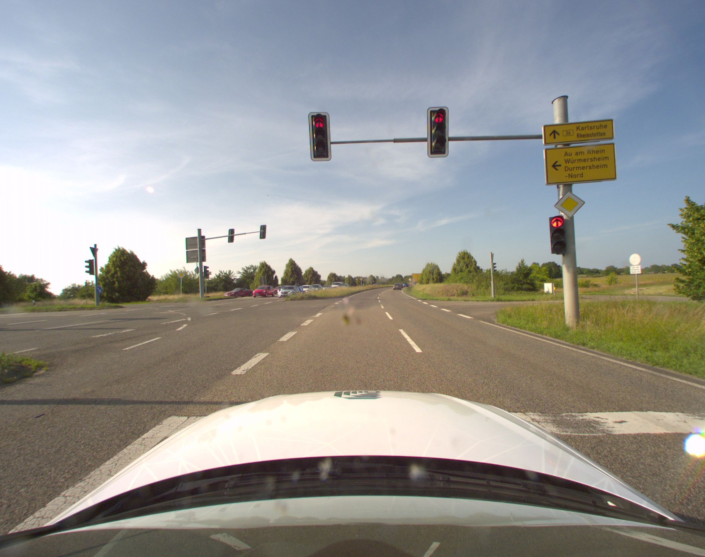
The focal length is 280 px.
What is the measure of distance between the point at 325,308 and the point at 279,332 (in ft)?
30.0

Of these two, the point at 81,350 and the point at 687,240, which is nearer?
the point at 81,350

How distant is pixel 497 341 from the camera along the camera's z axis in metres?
7.37

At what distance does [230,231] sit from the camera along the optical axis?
29.1 meters

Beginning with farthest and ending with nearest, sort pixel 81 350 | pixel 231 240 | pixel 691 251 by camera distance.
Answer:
pixel 231 240 → pixel 691 251 → pixel 81 350

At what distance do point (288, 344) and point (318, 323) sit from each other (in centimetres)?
394

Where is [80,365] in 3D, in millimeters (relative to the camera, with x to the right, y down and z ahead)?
(-5300, 1685, 5527)

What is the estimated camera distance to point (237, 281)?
259 feet

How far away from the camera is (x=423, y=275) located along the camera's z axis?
7564cm

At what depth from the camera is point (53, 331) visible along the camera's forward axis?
10140mm

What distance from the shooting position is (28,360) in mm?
5545

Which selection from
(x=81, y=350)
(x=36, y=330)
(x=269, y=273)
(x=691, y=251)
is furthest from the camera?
(x=269, y=273)

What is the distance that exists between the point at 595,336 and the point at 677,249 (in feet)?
32.4

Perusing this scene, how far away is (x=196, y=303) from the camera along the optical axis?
86.4 ft

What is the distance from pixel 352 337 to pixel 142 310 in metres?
17.1

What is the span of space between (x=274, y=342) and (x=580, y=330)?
8356 mm

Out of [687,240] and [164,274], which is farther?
[164,274]

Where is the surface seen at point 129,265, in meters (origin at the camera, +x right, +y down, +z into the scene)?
(-30.22, -1.74, 38.54)

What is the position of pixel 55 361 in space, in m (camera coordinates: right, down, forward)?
(-6.04, 1.67, 5.78)

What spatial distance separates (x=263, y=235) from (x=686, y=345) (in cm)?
2814

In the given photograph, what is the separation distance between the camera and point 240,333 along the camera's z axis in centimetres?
906

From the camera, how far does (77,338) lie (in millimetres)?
8505

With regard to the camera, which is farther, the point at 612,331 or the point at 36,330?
the point at 36,330
